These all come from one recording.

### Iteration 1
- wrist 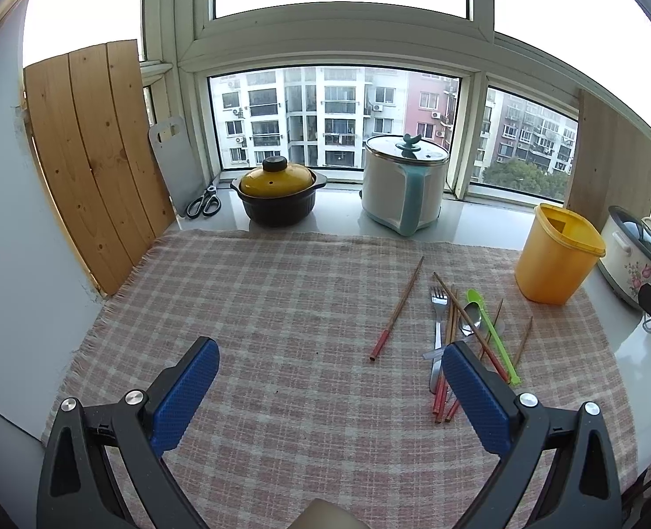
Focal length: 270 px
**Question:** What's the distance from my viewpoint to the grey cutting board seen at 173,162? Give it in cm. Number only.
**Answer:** 53.3

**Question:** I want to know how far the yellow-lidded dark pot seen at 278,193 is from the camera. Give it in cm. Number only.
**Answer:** 47.9

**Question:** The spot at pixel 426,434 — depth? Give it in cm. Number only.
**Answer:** 24.6

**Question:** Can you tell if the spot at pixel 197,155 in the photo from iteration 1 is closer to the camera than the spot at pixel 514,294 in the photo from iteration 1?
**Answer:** no

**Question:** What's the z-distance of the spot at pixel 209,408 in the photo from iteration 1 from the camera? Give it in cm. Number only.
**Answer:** 27.1


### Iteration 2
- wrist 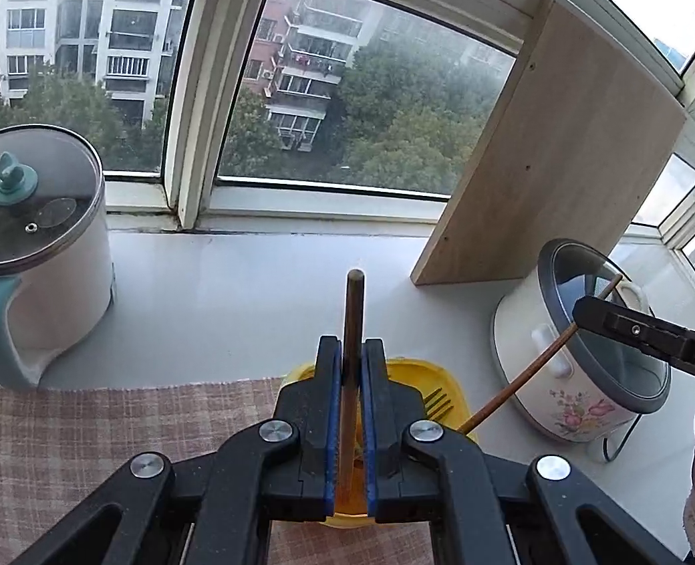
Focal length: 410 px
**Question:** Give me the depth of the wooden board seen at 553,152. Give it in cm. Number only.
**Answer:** 48.7

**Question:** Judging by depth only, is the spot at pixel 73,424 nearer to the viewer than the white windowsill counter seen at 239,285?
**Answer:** yes

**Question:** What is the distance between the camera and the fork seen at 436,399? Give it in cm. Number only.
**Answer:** 32.2


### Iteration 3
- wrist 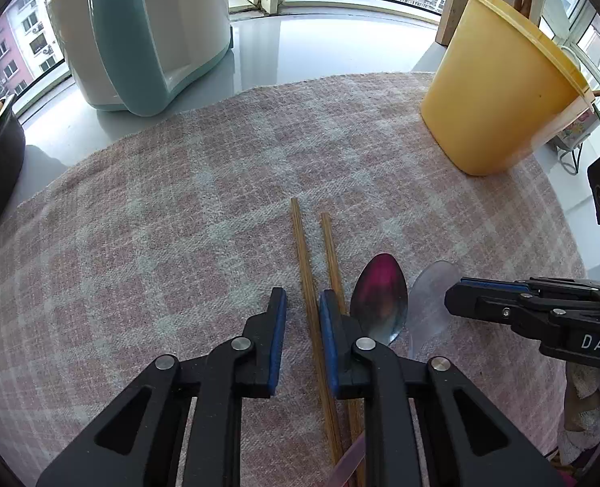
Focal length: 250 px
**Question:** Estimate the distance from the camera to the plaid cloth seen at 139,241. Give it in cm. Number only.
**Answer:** 12.7


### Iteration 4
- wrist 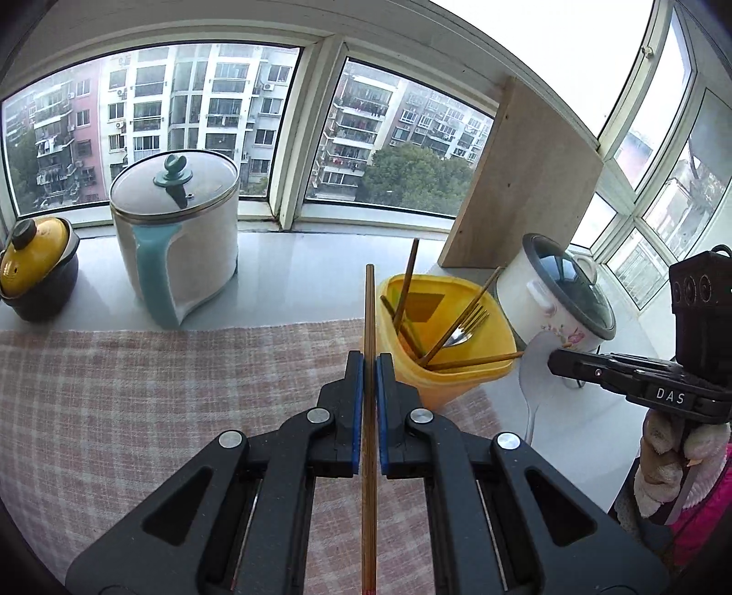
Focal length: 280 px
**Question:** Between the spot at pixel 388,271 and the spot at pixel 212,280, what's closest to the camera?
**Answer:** spot at pixel 212,280

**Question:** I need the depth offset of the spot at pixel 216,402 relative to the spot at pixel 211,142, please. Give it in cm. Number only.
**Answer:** -11.5

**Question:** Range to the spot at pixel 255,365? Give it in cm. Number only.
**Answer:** 30.2

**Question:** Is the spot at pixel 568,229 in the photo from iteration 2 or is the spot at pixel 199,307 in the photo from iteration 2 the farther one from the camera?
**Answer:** spot at pixel 568,229 in the photo from iteration 2


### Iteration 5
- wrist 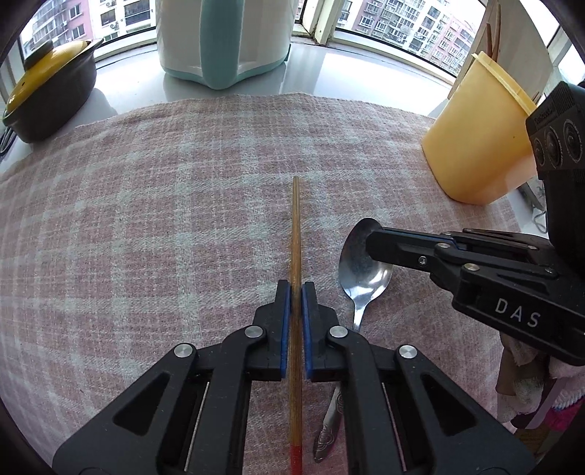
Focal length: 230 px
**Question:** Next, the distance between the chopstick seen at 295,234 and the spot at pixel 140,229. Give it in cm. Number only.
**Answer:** 10.4

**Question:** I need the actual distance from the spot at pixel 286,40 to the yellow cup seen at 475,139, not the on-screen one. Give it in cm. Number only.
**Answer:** 23.2


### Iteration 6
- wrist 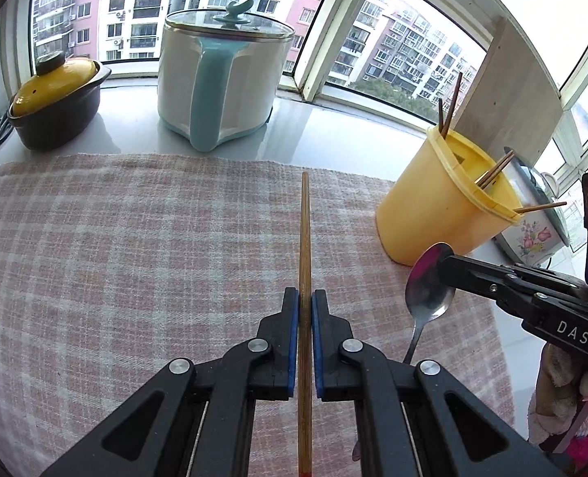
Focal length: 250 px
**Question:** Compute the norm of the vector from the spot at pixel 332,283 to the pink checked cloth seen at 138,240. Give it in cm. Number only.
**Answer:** 19.2

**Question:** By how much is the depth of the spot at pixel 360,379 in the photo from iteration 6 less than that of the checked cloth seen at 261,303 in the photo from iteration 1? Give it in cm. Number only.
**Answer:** 32.6

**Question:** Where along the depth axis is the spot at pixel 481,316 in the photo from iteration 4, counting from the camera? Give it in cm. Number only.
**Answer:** 30.6

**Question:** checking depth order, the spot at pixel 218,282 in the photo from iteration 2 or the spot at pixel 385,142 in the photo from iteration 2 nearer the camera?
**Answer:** spot at pixel 218,282 in the photo from iteration 2

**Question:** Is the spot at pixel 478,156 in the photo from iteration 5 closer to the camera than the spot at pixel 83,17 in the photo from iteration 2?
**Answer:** yes

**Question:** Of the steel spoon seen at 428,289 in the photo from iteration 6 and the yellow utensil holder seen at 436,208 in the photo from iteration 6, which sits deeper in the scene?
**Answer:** yellow utensil holder

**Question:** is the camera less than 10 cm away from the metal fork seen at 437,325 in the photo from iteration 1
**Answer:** no

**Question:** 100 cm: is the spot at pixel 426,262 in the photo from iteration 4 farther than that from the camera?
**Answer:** no

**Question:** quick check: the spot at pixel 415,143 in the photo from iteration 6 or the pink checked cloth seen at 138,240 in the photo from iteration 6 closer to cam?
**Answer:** pink checked cloth seen at 138,240 in the photo from iteration 6

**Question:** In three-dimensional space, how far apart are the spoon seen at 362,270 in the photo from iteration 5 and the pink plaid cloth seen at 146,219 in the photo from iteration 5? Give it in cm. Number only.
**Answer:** 14.7

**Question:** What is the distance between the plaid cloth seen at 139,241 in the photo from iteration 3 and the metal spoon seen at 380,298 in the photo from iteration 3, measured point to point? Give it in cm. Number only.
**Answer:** 14.2

